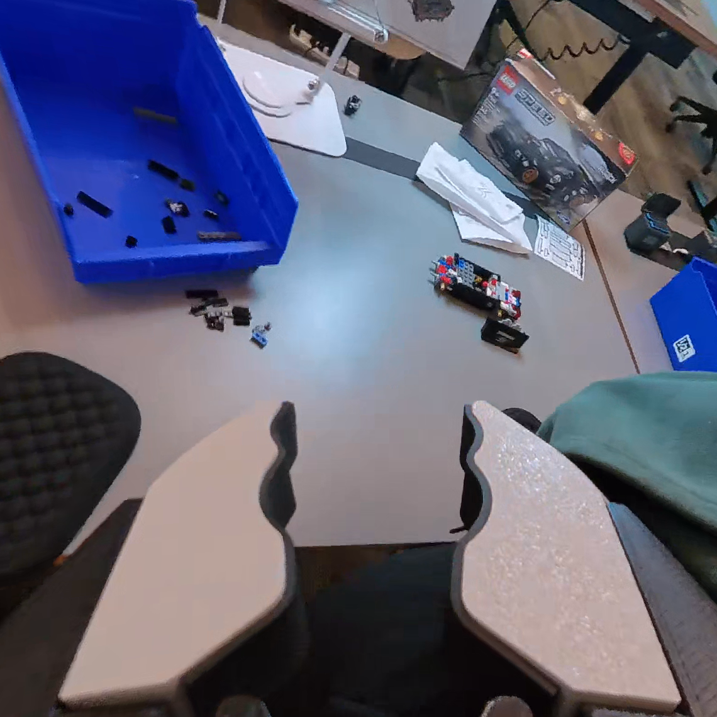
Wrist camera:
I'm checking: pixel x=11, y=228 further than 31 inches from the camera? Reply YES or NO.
NO

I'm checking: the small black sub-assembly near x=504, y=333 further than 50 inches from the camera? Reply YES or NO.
NO

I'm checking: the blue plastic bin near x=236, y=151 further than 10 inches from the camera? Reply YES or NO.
YES

